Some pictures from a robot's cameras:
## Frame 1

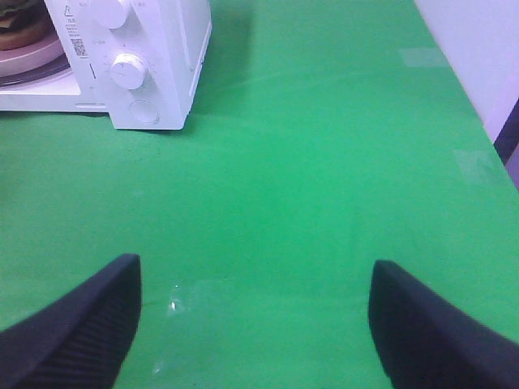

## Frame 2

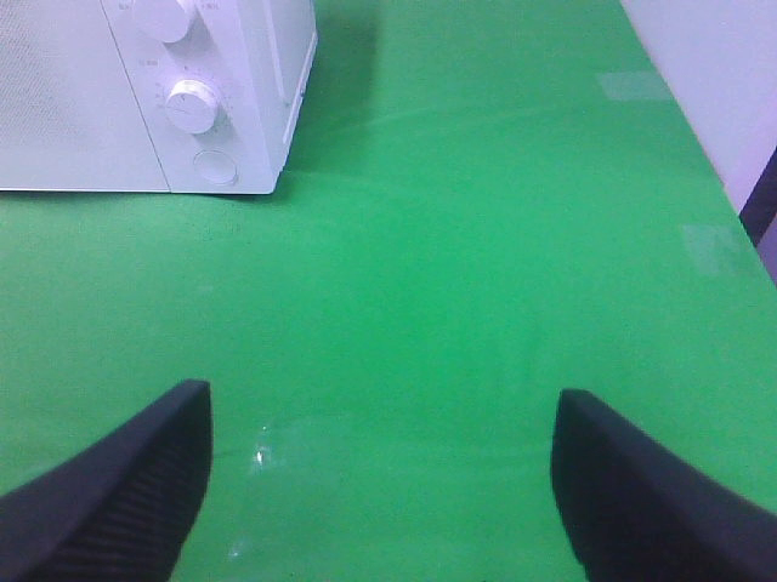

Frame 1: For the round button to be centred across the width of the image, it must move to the right.
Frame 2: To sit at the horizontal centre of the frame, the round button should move right.
